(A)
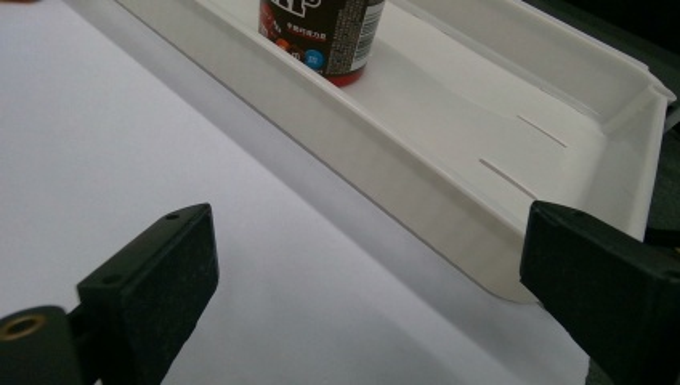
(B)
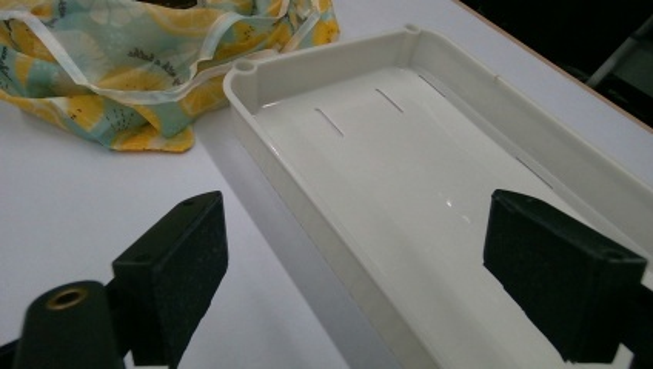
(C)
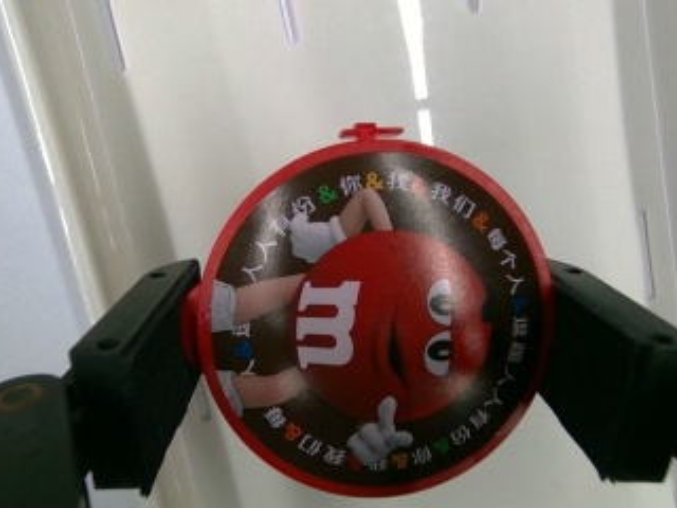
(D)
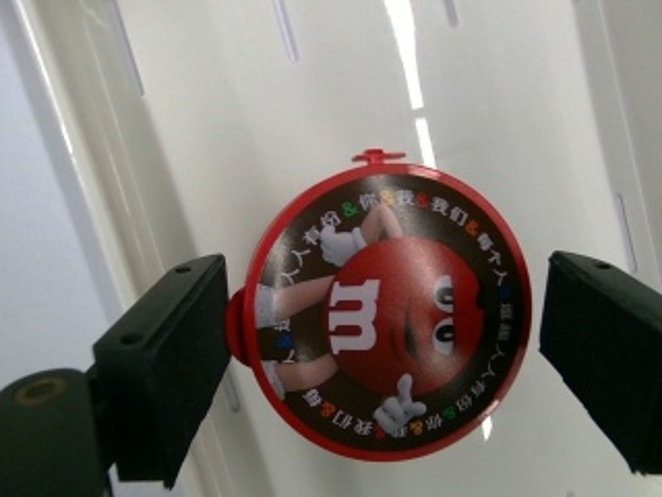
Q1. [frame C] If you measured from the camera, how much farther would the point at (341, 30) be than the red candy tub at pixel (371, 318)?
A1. 7.3cm.

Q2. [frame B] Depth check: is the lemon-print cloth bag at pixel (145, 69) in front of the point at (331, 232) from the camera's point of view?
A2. No.

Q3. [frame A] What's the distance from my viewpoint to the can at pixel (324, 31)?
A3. 16.9cm.

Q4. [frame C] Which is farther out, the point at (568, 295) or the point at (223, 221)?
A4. The point at (223, 221).

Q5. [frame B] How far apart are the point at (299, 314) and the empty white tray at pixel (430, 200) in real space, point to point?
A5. 11.6cm.

